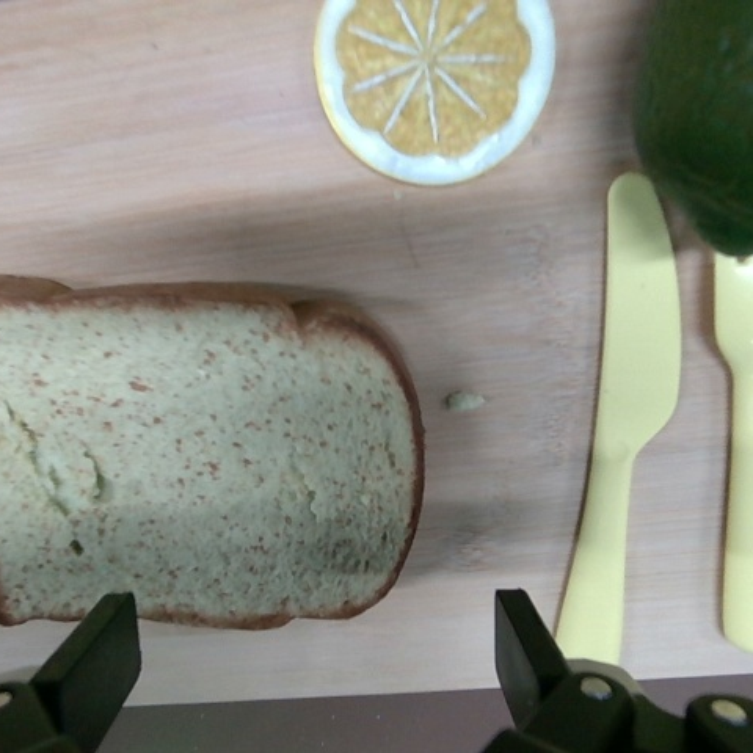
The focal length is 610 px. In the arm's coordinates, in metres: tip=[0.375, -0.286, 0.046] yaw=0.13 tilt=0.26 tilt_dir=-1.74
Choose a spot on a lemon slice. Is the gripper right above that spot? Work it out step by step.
Lemon slice: at (433, 63)
Where the gripper would land: (326, 550)
Offset right in the picture: about 0.030 m
Offset up in the picture: about 0.133 m
Picture right, in the arm's axes = (cos(yaw), sin(yaw)) = (cos(0.13), sin(0.13)) = (0.992, 0.130)
Picture up, in the arm's axes = (-sin(yaw), cos(yaw)) = (-0.130, 0.992)
Move = offset right * picture right + offset up * picture up = 0.030 * (0.992, 0.130) + 0.133 * (-0.130, 0.992) = (0.012, 0.136) m
Goal = tip + move = (0.375, -0.286) + (0.012, 0.136) = (0.387, -0.150) m
Length of the move = sqrt(0.012^2 + 0.136^2) = 0.137 m
Lined up (within 0.02 m)? 0.137 >= 0.02, so no
